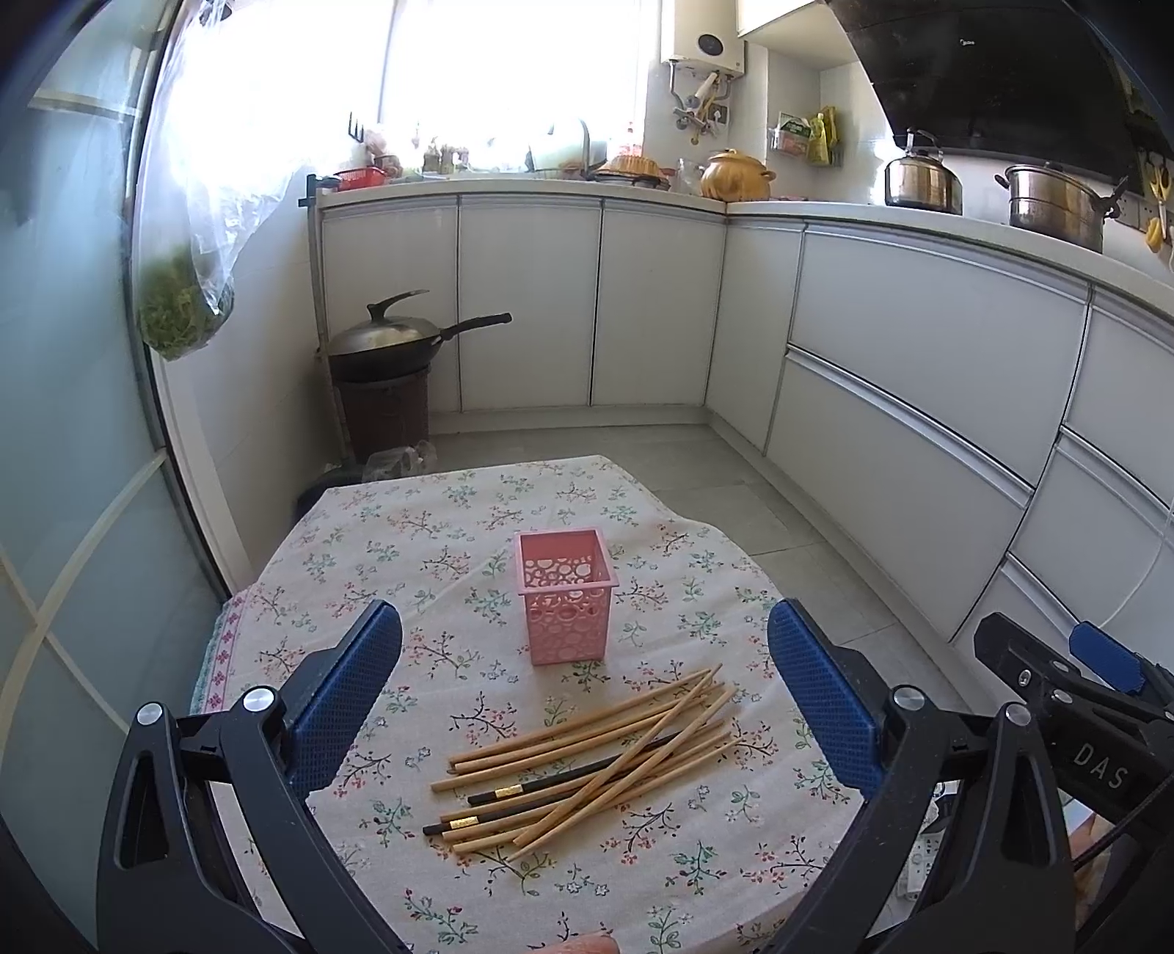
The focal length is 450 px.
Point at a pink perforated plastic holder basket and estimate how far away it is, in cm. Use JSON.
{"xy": [560, 617], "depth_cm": 35.2}
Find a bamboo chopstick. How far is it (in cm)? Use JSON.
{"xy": [625, 759], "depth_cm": 29.4}
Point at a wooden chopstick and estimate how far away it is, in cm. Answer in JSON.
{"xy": [646, 697], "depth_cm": 35.2}
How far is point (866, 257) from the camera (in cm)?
71.2
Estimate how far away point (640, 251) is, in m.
1.21
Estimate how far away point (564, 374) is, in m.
1.36
